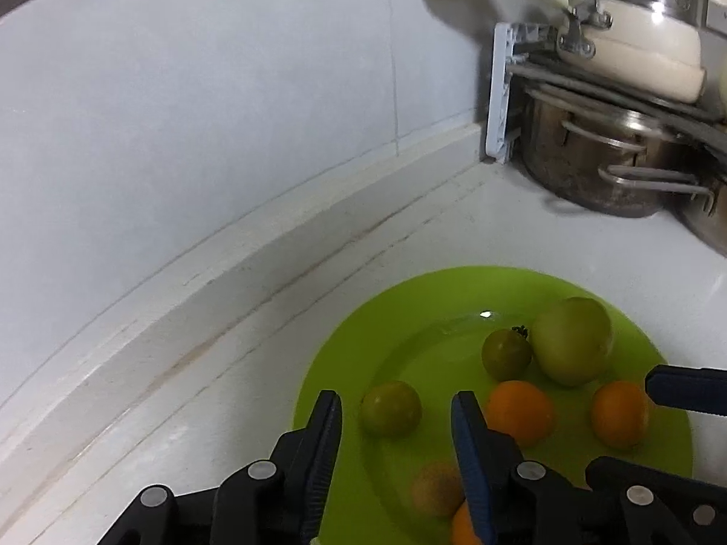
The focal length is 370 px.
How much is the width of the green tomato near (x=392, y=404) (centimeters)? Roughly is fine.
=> Around 3 cm.
